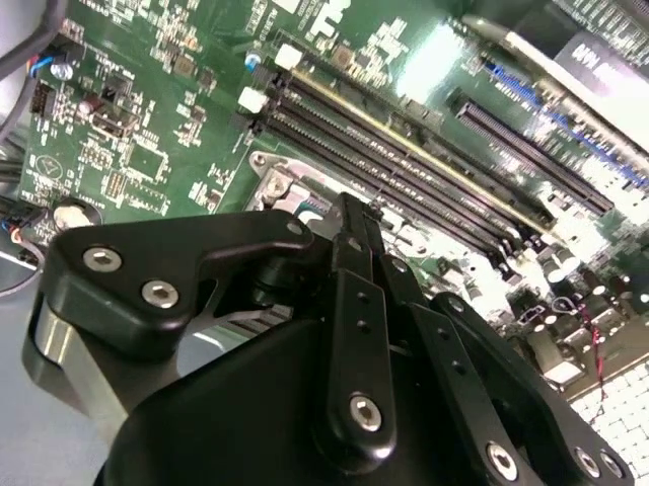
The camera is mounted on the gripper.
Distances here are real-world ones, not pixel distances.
est. distance the spot at (28,108) to the spot at (564,387) = 0.315 metres
lens-to-spot at (63,386) distance = 0.077 metres
the spot at (628,289) depth (from camera) = 0.210 metres
direct distance the spot at (536,158)–the spot at (628,289) = 0.103 metres
more distant: the spot at (536,158) or the spot at (564,387) = The spot at (564,387)
camera range to the spot at (28,108) = 0.187 metres
the spot at (210,93) distance from lens = 0.168 metres
